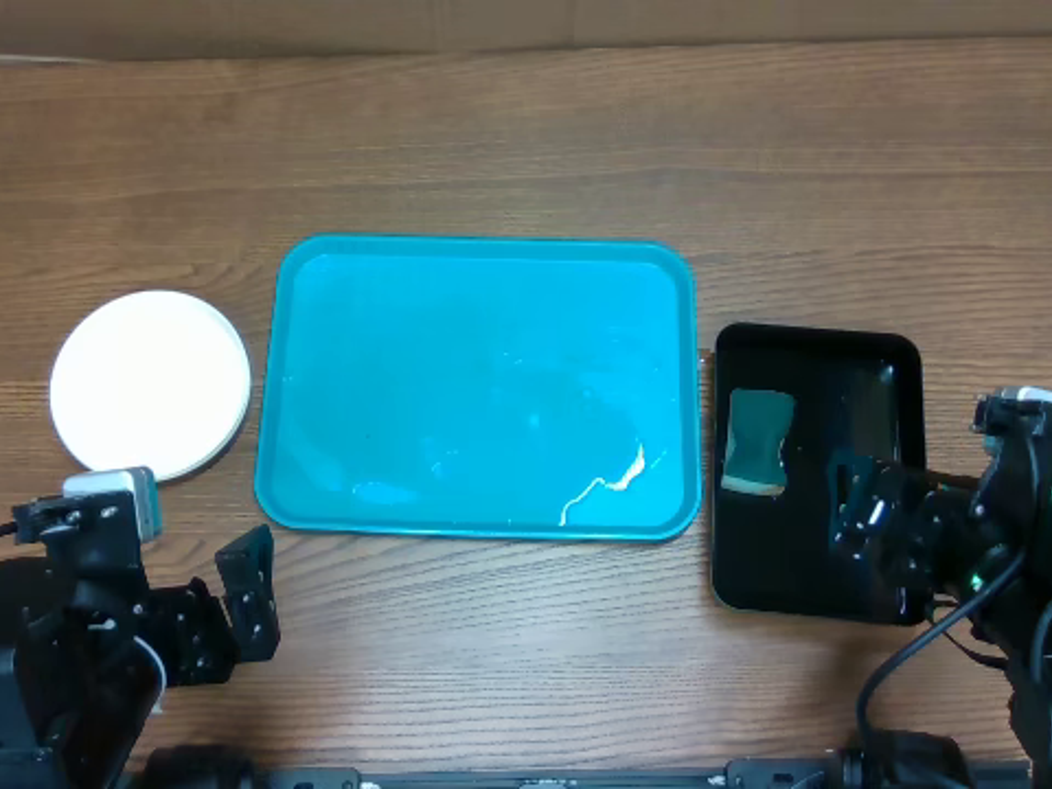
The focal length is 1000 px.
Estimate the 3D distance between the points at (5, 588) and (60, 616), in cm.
3.1
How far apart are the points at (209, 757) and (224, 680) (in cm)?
17.8
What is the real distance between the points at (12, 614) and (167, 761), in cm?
32.0
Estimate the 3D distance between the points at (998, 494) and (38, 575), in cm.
57.4
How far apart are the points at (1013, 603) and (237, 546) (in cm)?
41.6
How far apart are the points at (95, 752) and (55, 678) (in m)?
0.053
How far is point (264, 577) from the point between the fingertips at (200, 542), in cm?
6.3
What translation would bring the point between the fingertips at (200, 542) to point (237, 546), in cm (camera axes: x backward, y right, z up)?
7.9, 4.2, 0.9
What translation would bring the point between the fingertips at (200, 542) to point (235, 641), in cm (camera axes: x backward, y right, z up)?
7.2, 3.9, -4.6
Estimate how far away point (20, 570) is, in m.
0.453
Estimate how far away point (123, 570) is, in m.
0.563
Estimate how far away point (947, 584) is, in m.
0.574
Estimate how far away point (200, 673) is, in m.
0.558
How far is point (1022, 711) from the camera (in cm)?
46.3
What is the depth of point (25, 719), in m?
0.418
